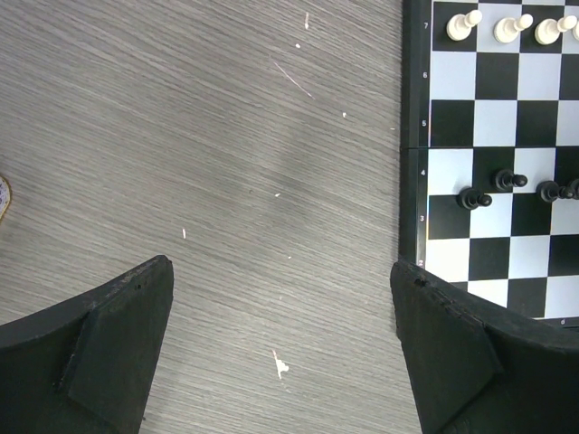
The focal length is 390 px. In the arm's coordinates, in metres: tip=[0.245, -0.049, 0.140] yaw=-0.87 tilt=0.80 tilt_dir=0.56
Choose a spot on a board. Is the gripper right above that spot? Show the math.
Board: at (537, 99)
Spot straight below the gripper: (258, 230)
Offset right in the image ~ 0.194 m
Offset up in the image ~ 0.092 m
Image right, in the arm's axes = (cos(yaw), sin(yaw)) = (cos(-0.87), sin(-0.87)) = (0.645, -0.764)
Image up, in the arm's axes = (-sin(yaw), cos(yaw)) = (0.764, 0.645)
Move = offset right * image right + offset up * image up = 0.194 * (0.645, -0.764) + 0.092 * (0.764, 0.645) = (0.195, -0.089) m
Target = tip + move = (0.245, -0.049) + (0.195, -0.089) = (0.440, -0.138) m
Distance to move = sqrt(0.195**2 + (-0.089)**2) = 0.214 m
Lined up (within 0.02 m)? 0.214 >= 0.02, so no
